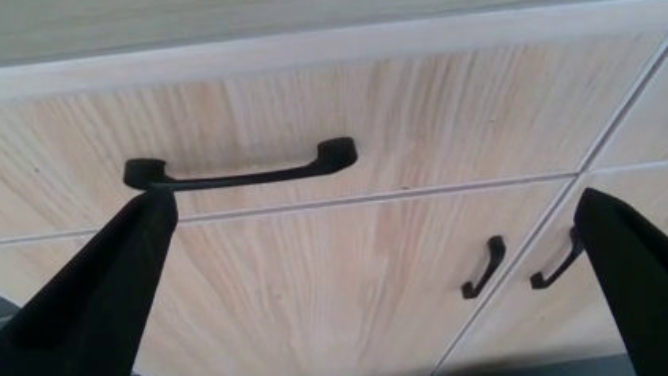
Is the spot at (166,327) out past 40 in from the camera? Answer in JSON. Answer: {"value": false}
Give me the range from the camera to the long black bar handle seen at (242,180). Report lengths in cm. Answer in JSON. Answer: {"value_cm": 29.0}
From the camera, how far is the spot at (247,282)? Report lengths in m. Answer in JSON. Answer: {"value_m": 0.455}
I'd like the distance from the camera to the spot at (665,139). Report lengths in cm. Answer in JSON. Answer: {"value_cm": 34.2}
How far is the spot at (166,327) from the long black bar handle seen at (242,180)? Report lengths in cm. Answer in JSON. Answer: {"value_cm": 30.7}
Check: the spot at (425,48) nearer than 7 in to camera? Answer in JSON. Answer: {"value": false}
